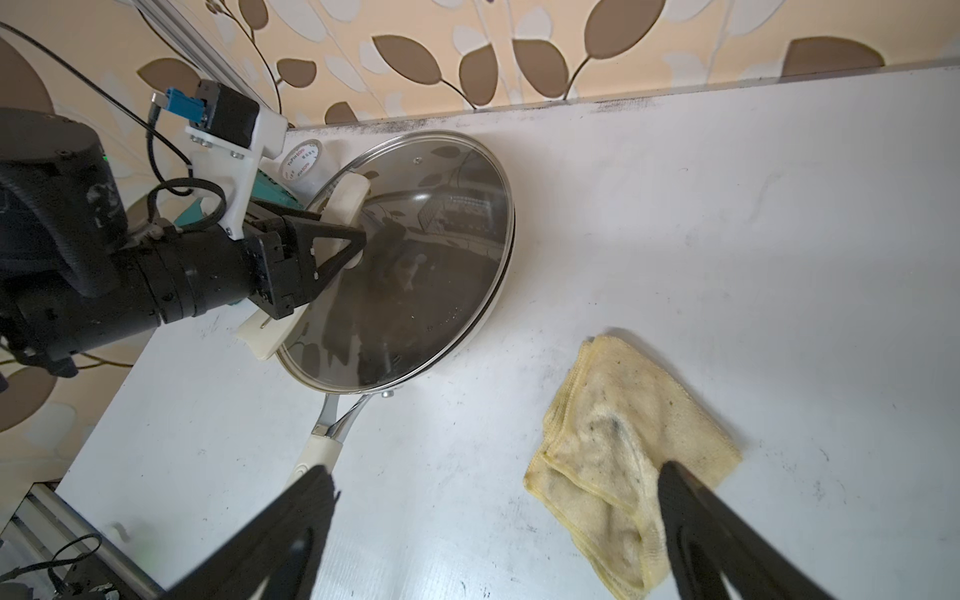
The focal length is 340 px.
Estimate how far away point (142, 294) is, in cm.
21.6
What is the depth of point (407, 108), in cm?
59.7
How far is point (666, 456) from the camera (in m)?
0.28
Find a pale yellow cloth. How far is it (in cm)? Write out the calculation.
Location: (625, 421)
Opposite edges: (573, 539), (675, 381)
Apparent size = √((675 - 573)² + (539 - 381)²) = 188 px
Physical size ≈ 15.3 cm
Distance from the camera = focal length · physical size / apparent size = 340 · 15.3 / 188 = 27.7 cm
